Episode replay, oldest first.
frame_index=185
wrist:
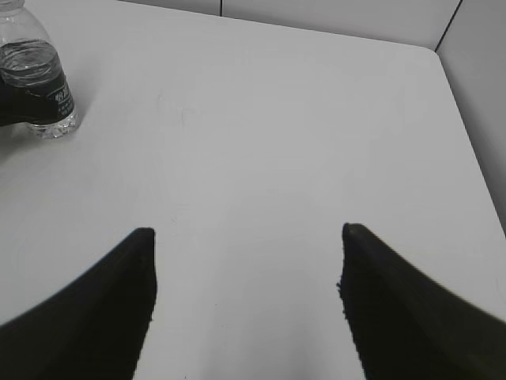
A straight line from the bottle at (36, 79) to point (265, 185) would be 26.8 cm long.
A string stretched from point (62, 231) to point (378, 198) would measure 34.9 cm.
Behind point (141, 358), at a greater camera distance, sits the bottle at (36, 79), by 7.7 cm.
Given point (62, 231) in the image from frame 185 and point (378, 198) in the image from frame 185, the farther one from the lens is point (378, 198) in the image from frame 185.
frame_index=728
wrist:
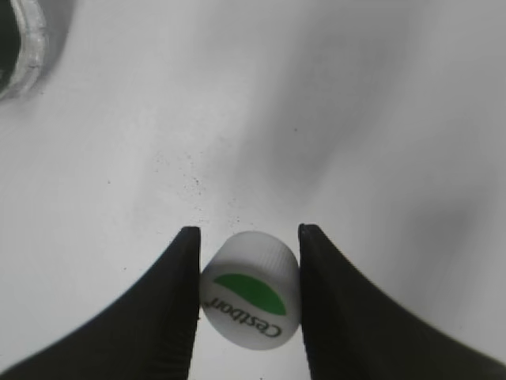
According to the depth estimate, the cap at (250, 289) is 10.9 cm from the camera.
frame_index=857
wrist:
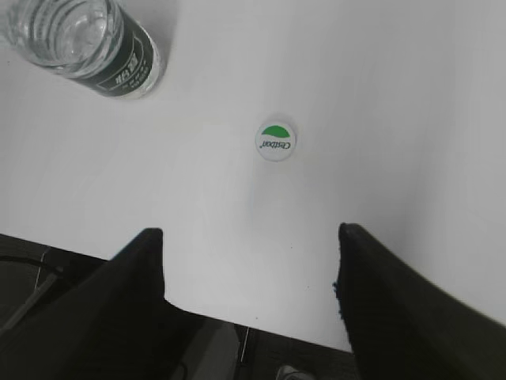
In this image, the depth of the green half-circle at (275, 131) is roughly 29.6 cm.
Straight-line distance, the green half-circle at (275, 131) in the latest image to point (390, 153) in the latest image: 9.1 cm.
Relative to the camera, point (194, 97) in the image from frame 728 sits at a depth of 16.2 cm.
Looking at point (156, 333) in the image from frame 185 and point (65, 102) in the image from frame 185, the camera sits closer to point (156, 333) in the image from frame 185.
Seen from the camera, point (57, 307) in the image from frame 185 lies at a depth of 7.8 cm.
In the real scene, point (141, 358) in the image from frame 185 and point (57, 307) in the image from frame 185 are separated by 28.4 cm, point to point.
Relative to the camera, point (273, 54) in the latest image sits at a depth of 30.9 cm.
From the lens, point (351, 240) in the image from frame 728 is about 17.1 cm away.
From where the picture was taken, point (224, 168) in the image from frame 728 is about 16.8 cm away.
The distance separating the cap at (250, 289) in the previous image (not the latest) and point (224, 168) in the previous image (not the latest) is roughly 7.0 cm.
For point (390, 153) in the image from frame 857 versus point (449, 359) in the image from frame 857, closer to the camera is point (449, 359) in the image from frame 857.
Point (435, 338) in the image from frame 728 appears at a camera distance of 6.5 cm.
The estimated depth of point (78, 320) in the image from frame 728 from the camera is 19.1 cm.
